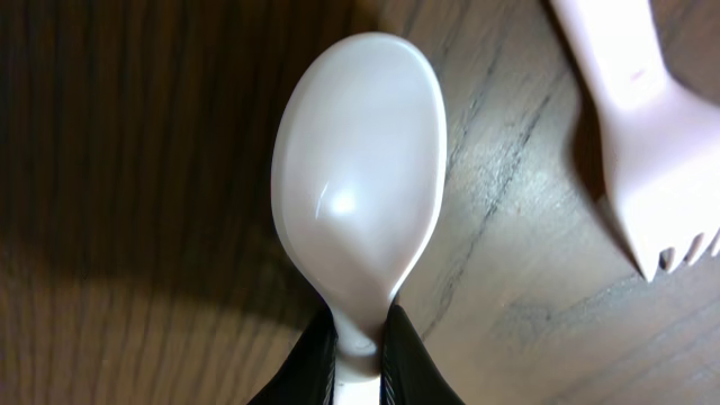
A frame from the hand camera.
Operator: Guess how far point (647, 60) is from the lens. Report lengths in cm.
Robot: I'd estimate 6.3 cm.
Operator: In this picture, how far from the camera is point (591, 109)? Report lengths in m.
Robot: Approximately 0.071 m.
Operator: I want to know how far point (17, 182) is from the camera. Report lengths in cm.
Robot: The camera is 7.1 cm from point (17, 182).
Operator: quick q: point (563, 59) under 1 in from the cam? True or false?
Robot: False
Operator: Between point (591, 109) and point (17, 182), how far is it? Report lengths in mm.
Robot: roughly 113 mm
